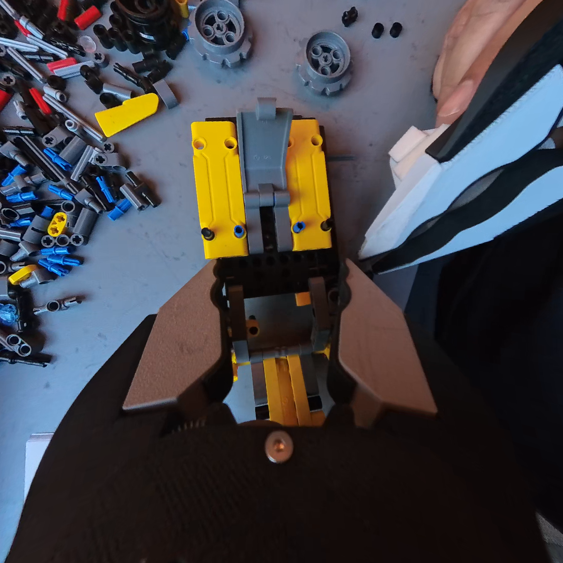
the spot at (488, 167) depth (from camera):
0.10 m
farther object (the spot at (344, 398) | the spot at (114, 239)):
the spot at (114, 239)
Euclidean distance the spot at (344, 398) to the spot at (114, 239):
0.16 m
